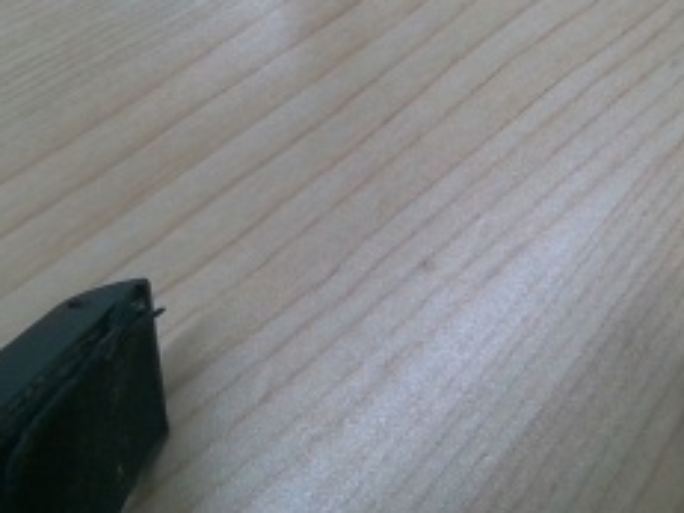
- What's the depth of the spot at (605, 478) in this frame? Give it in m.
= 0.092
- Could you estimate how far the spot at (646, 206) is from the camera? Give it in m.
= 0.113
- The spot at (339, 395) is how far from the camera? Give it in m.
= 0.100
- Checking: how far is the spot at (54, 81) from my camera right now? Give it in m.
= 0.135
